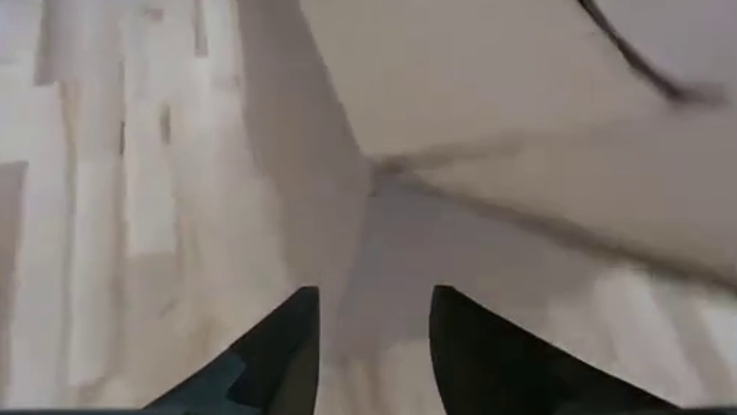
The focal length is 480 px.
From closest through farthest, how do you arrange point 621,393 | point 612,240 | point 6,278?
point 621,393
point 6,278
point 612,240

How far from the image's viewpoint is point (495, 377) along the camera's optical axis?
0.239 ft

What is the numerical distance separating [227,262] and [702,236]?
453 millimetres

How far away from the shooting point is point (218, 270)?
398 millimetres

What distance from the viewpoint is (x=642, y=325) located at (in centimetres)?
42.9

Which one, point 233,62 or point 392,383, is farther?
point 233,62

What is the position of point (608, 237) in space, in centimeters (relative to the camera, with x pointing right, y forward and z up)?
(22.7, 46.8, -2.9)

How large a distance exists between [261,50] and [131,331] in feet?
1.064

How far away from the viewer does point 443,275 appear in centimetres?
42.6

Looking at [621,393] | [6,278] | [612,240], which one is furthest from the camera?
[612,240]

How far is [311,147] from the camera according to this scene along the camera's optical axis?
0.472 m

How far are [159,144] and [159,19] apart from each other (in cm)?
17.4

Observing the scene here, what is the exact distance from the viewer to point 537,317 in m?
0.419

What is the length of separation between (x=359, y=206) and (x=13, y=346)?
306mm

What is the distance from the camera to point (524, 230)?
1.510 ft

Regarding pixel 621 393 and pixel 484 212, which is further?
pixel 484 212

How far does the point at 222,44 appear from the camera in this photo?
1.713ft

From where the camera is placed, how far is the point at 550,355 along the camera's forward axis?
0.245 ft

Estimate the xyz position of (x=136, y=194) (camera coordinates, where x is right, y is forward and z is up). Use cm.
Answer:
(-21.3, 42.1, 1.2)

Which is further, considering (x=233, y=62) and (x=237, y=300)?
(x=233, y=62)

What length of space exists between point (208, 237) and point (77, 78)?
0.772 feet

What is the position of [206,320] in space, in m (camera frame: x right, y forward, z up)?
(-0.132, 0.377, -0.092)
